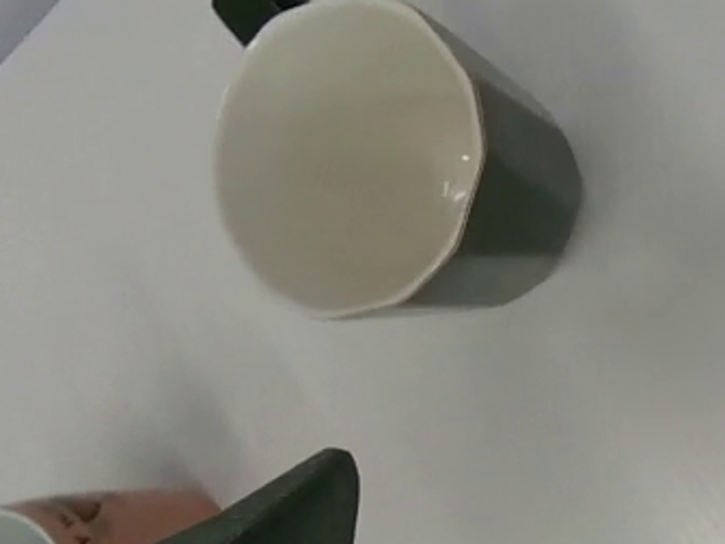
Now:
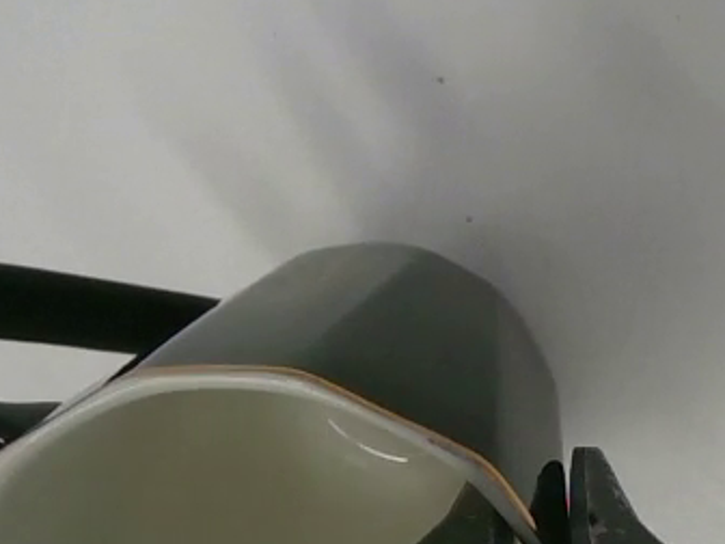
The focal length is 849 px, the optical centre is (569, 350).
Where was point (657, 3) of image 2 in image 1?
[625, 28]
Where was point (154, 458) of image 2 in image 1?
[330, 193]
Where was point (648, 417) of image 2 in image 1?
[595, 283]
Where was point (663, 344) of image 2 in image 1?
[610, 234]
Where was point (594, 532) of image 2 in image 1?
on the gripper
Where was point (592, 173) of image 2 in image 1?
[576, 126]
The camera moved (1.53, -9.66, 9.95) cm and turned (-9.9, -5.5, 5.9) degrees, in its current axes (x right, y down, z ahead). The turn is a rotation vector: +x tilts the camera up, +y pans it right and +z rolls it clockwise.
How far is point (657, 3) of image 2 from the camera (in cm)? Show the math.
Match in image 1: (625, 28)
Lens distortion: small
Without the rotation = (625, 28) rotated by (9.9, 5.5, -5.9) degrees = (671, -167)
Parallax in y = -167 − 3 = -170 px
Pixels from centre = -167 − 350 = -517 px
Depth = (focal length × move down − pixels from centre × move ahead) ÷ parallax = (849 × (-9.66) − (-517) × 9.95) ÷ (-170) = (-8201.34 − (-5144.15)) ÷ (-170) = -3057.19 ÷ (-170) = 18.0 cm
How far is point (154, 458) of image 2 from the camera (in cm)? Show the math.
Match in image 1: (330, 193)
Lens distortion: small
Without the rotation = (330, 193) rotated by (9.9, 5.5, -5.9) degrees = (384, 63)
Parallax in y = 63 − 458 = -395 px
Pixels from centre = 63 − 350 = -287 px
Depth = (focal length × move down − pixels from centre × move ahead) ÷ parallax = (849 × (-9.66) − (-287) × 9.95) ÷ (-395) = (-8201.34 − (-2855.65)) ÷ (-395) = -5345.69 ÷ (-395) = 13.5 cm
